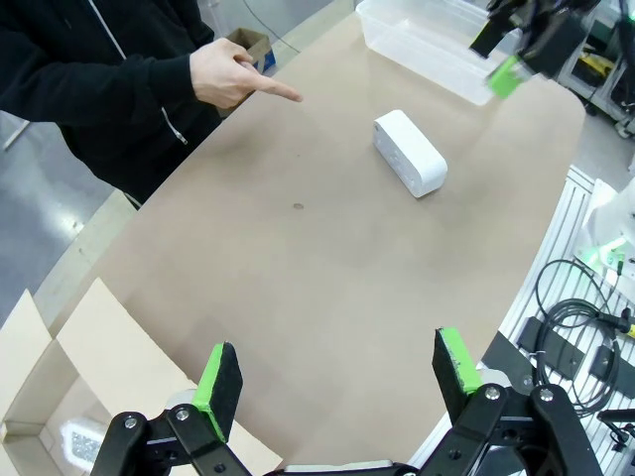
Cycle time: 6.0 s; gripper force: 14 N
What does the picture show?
A robot gripper with black and green fingers is above a tan table holding a white rounded object, with an open cardboard box, a clear plastic bin and a person in a dark hoodie pointing nearby.
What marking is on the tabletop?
A small dark spot
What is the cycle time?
The cycle time is 6.0 s.
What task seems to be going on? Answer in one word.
Packing
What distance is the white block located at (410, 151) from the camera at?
50.0 cm
